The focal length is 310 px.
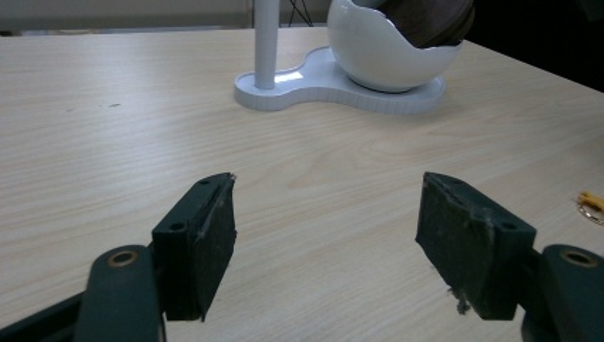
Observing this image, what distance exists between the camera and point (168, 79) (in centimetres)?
32.2

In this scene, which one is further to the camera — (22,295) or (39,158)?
(39,158)

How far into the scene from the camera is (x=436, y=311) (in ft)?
0.50

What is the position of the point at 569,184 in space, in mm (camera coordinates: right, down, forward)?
(221, 11, 254)

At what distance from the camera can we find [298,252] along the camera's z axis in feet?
0.56

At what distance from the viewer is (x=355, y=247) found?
17.9 centimetres

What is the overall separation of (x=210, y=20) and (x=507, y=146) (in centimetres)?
137.6

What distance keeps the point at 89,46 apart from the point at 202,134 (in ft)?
0.78

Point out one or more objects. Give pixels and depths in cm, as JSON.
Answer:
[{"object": "stand", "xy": [316, 80], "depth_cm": 32.0}]

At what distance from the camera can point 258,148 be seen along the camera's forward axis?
24.3 cm

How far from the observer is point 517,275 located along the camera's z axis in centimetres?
6.6

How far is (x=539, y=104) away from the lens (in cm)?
39.1

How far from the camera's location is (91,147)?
22.4 cm

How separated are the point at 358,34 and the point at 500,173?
0.554ft

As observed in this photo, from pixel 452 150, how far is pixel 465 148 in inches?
0.57

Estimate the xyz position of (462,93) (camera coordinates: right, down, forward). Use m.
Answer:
(0.204, -0.099, 0.391)

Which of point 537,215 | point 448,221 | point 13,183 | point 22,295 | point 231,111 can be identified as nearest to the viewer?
point 448,221

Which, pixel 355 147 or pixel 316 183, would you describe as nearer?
pixel 316 183
